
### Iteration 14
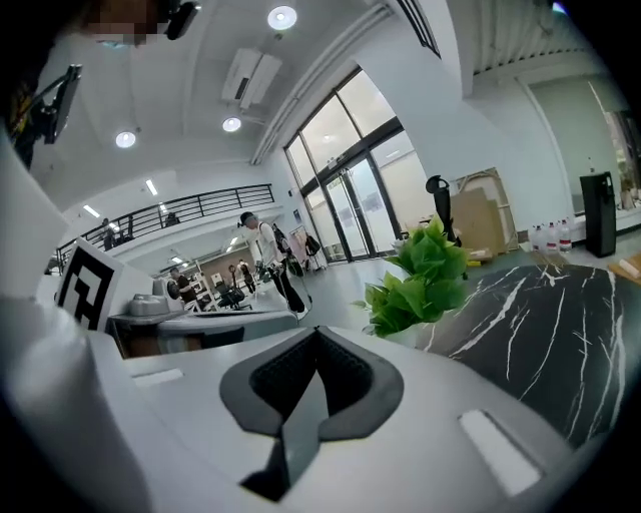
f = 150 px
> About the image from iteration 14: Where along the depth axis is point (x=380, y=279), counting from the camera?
2.51 metres

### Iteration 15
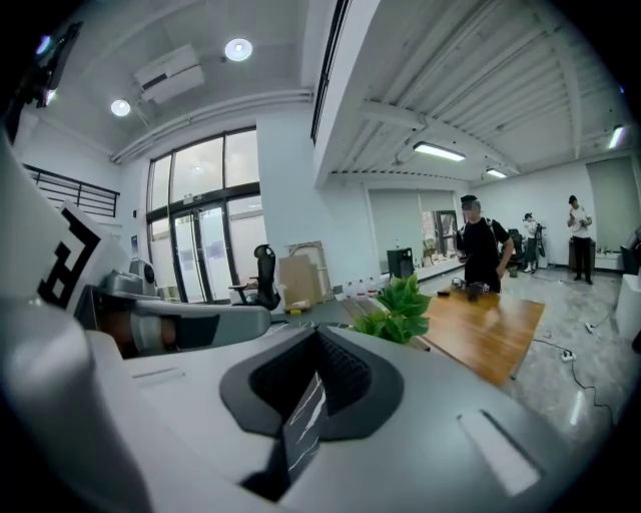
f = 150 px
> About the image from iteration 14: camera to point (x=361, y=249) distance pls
4.02 metres
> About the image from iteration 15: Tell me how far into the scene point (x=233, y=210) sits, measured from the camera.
3.23 metres
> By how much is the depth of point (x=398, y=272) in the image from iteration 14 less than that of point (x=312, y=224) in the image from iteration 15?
0.68 metres
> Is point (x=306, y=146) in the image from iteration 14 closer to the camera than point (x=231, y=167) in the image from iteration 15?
no
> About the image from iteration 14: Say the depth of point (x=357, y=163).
3.23 metres
